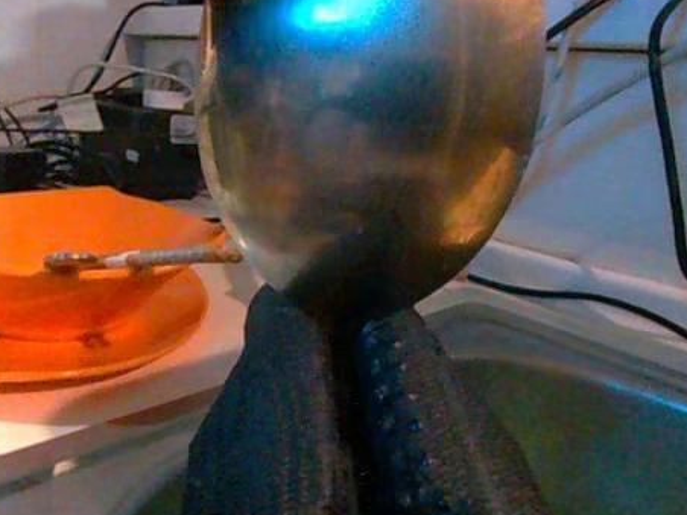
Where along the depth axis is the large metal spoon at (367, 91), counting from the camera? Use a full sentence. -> In this image, the depth of the large metal spoon at (367, 91) is roughly 8.0 centimetres.
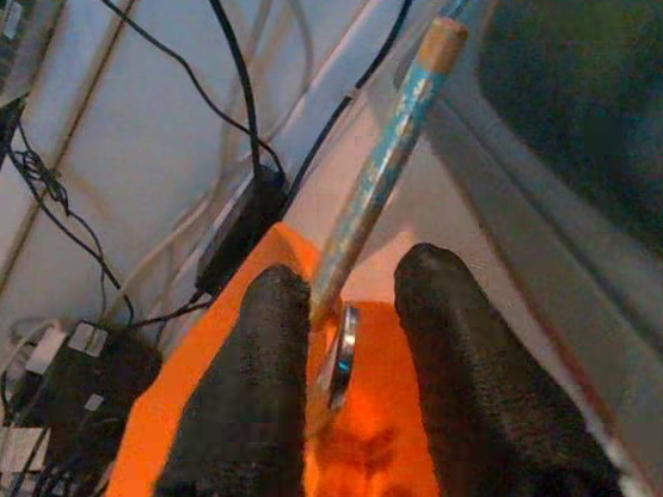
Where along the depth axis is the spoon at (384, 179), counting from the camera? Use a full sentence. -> In this image, the depth of the spoon at (384, 179) is roughly 10.4 centimetres.
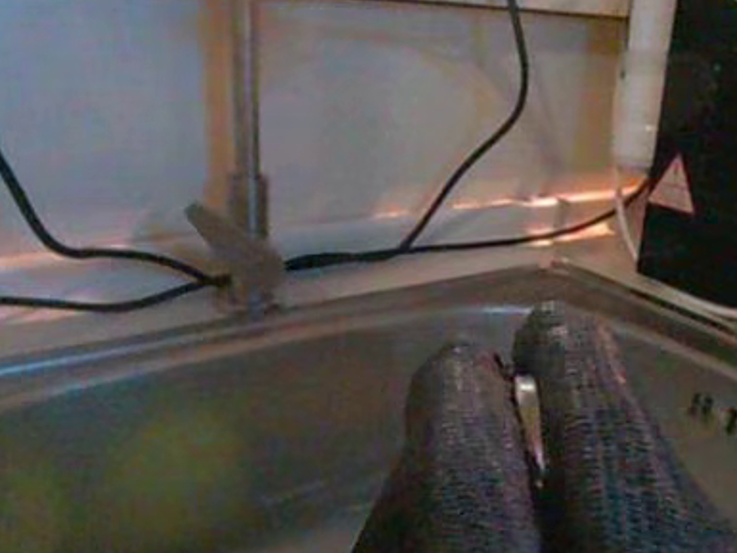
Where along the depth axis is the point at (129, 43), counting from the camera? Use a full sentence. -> In this image, the depth of the point at (129, 43) is roughly 48.0 centimetres.
